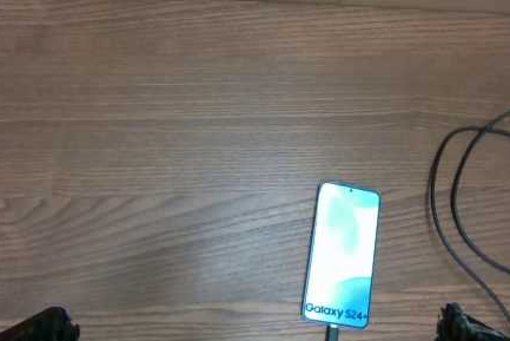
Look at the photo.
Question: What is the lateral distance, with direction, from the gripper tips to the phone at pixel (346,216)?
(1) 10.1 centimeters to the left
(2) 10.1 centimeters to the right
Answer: (2) 10.1 centimeters to the right

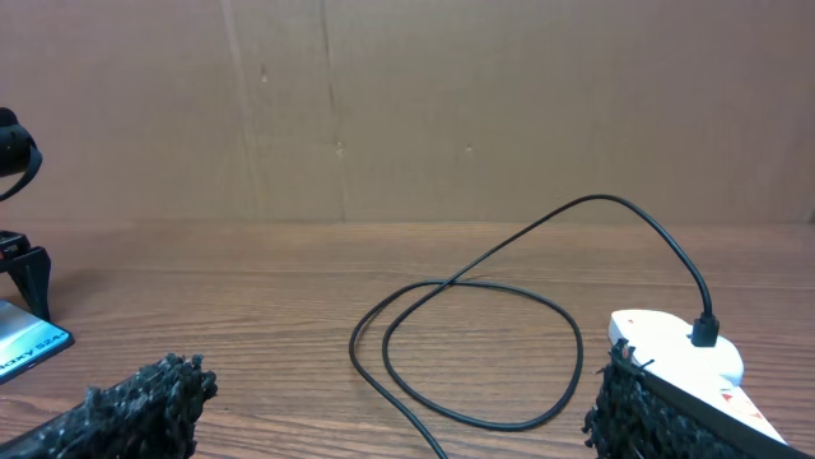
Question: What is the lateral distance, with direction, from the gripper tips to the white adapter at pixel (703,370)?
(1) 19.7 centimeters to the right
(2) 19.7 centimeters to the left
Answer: (1) 19.7 centimeters to the right

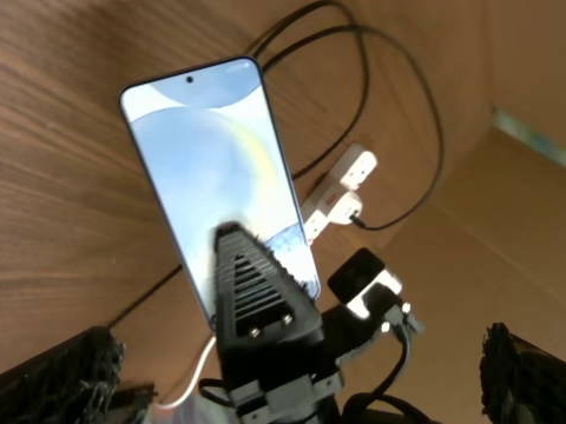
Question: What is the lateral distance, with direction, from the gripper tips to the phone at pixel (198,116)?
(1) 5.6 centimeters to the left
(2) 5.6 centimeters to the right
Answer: (1) 5.6 centimeters to the left

